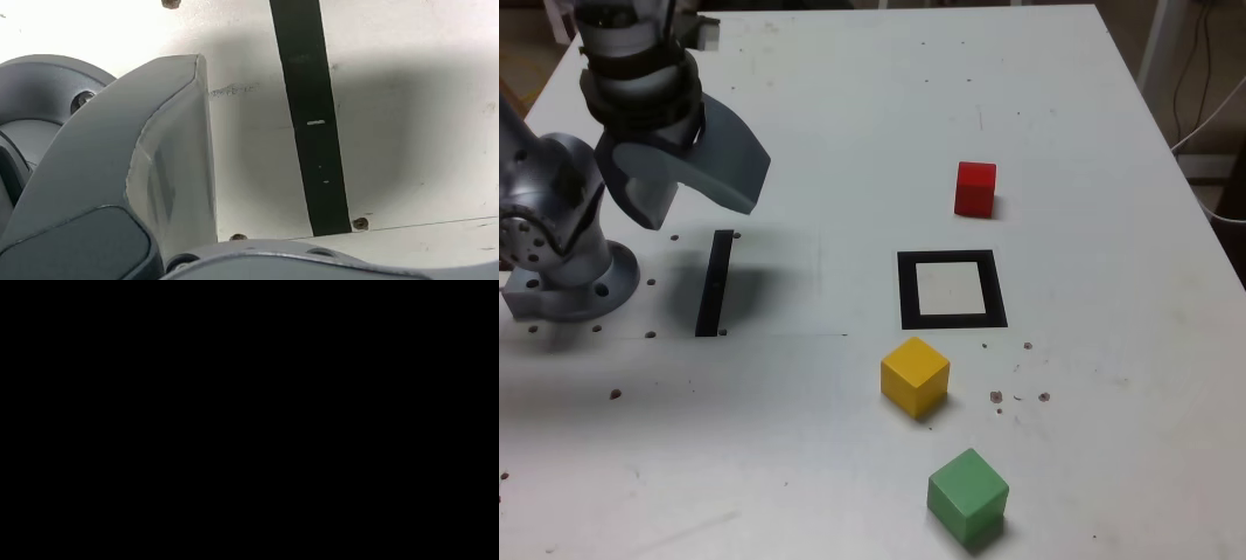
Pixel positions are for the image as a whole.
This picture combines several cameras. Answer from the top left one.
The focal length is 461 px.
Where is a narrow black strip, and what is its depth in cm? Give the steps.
Position in the image: (304, 90)
Opposite edges: (287, 92), (331, 86)
Size in the image = √((331 - 287)² + (92 - 86)²) = 44 px
Real size ≈ 2.0 cm
Depth = focal length × real size / size in the image = 461 × 2.0 / 44 = 21.0 cm
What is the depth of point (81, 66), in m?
0.210
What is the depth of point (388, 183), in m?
0.226
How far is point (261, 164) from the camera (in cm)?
22.8
